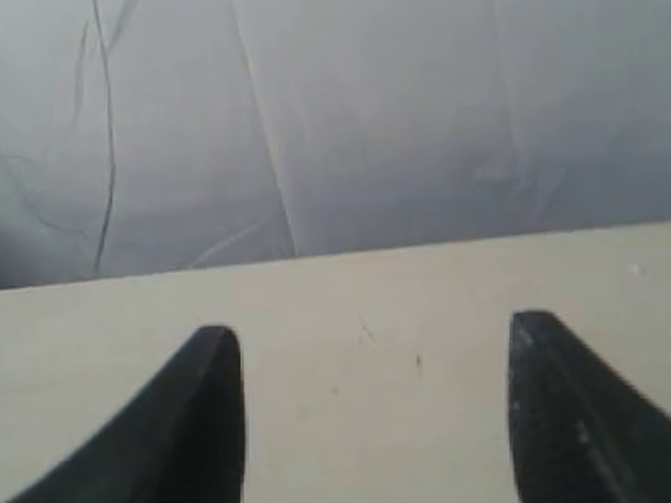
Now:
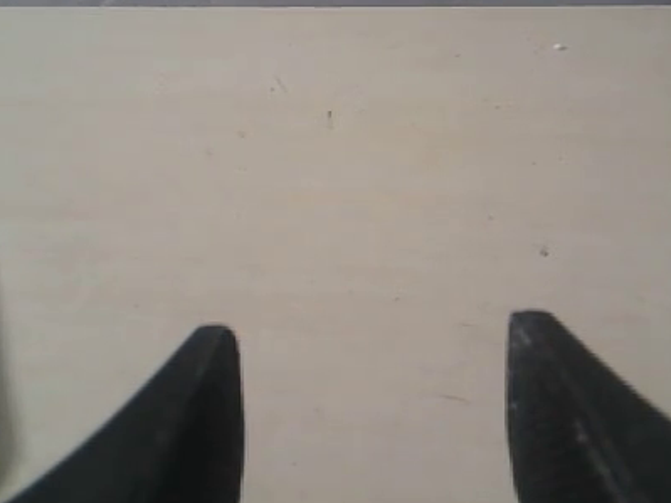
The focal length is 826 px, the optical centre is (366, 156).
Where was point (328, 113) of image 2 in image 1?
[416, 361]
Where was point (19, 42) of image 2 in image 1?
[123, 315]
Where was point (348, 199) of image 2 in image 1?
[445, 455]
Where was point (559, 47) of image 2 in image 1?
[637, 270]
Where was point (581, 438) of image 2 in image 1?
on the gripper
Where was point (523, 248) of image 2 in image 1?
hidden
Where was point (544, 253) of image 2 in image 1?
out of view
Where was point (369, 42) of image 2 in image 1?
[448, 282]
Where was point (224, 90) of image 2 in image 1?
[314, 345]
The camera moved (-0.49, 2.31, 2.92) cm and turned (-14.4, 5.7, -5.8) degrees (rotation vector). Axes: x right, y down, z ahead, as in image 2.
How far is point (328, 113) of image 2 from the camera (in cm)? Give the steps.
In image 1: (416, 361)
Lens distortion: small
With the camera's turn undone = (416, 361) rotated by (14.4, -5.7, 5.8) degrees = (323, 149)
Parallax in y = 149 − 113 = 36 px
Pixels from centre = 149 − 156 = -7 px
Depth = (focal length × move down − pixels from centre × move ahead) ÷ parallax = (826 × 2.31 − (-7) × 2.92) ÷ 36 = (1908.06 − (-20.44)) ÷ 36 = 1928.5 ÷ 36 = 53.6 cm
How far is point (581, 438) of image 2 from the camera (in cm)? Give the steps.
In image 1: it moves with the camera, so can't triangulate
Depth by eye ≈ 8.3 cm
